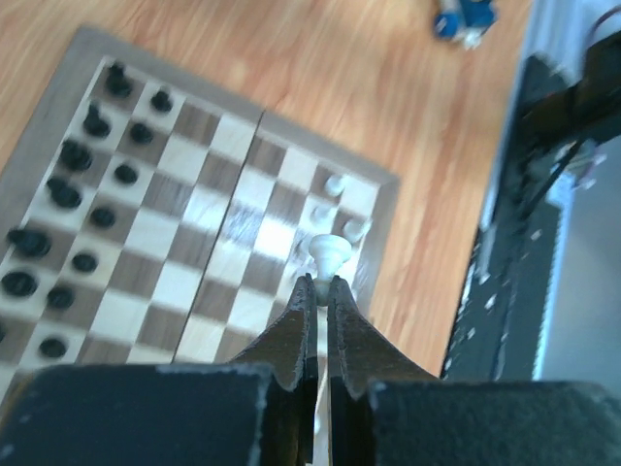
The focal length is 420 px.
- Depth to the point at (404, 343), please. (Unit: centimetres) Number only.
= 40.3
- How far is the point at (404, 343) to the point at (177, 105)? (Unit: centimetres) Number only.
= 29.2
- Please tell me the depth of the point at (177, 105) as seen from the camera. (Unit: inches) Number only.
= 12.8
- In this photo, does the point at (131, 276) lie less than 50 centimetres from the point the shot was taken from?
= yes
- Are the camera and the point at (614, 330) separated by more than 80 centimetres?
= no
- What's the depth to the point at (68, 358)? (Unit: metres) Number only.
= 0.277
